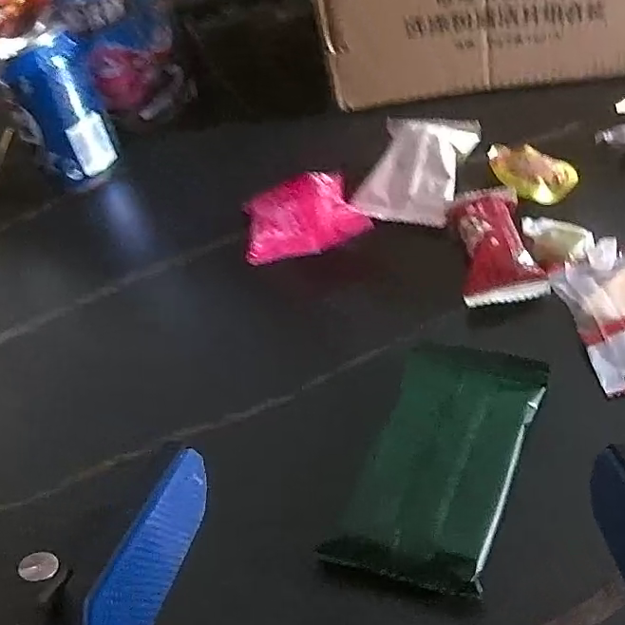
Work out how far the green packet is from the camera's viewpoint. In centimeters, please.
17.3 cm.
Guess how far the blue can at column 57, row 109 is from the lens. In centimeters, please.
32.4 cm.
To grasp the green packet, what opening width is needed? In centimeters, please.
4.5 cm.
